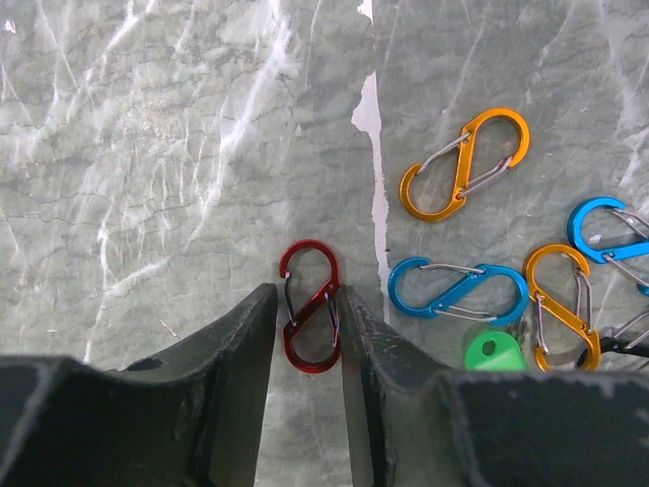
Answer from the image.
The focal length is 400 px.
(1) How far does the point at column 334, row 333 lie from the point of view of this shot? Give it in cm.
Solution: 15.5
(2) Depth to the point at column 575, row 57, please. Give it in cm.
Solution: 14.0
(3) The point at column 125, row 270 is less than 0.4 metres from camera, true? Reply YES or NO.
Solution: YES
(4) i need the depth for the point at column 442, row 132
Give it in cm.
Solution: 14.5
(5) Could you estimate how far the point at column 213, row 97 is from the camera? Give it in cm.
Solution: 14.7
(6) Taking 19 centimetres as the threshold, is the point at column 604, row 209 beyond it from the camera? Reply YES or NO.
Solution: NO
